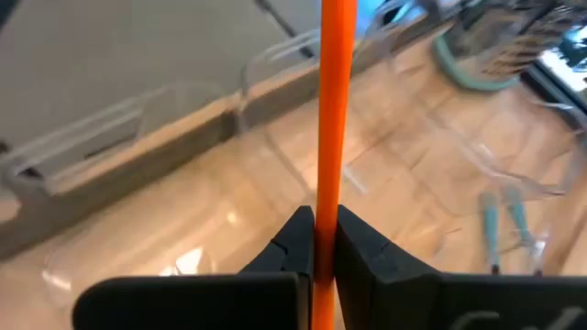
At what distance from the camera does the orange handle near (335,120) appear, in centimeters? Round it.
7

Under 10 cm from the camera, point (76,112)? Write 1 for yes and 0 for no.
0

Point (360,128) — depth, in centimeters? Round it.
37

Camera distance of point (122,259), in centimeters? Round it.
23

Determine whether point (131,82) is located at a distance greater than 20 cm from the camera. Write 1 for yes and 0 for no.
1

